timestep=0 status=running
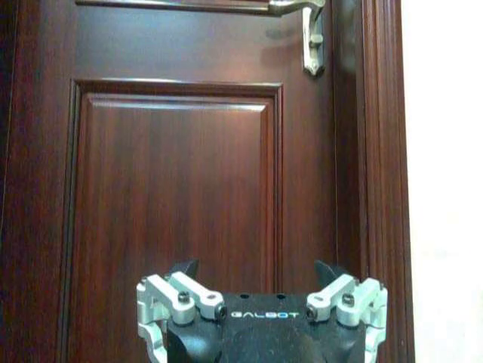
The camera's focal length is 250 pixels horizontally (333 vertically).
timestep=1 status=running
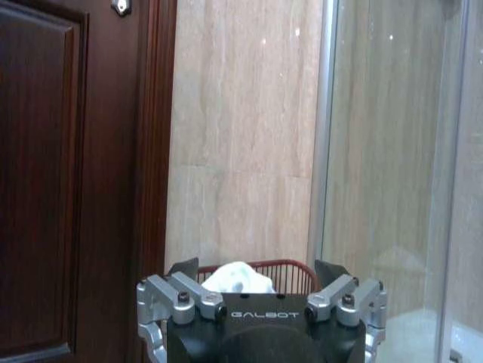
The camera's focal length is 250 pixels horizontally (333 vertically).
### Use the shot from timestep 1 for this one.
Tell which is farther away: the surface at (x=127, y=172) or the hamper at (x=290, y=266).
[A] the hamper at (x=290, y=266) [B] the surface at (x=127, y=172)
[A] the hamper at (x=290, y=266)

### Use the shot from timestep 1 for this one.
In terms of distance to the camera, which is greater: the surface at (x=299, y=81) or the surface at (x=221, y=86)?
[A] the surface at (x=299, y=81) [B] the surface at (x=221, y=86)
[A] the surface at (x=299, y=81)

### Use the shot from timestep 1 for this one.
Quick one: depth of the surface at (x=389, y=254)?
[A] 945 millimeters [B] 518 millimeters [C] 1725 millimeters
[A] 945 millimeters

